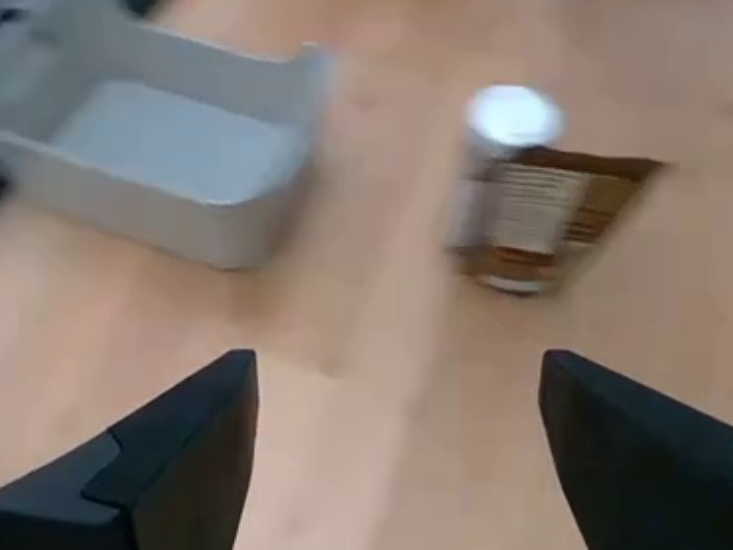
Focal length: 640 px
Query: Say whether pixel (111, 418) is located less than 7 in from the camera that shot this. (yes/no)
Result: No
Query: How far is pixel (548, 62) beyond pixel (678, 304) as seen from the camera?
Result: 4.3 in
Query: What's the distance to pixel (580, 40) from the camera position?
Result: 21.1 in
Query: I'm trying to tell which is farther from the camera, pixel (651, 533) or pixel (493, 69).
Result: Pixel (493, 69)
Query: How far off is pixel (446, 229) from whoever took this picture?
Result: 16.7 in
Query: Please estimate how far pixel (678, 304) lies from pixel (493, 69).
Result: 9.0 in
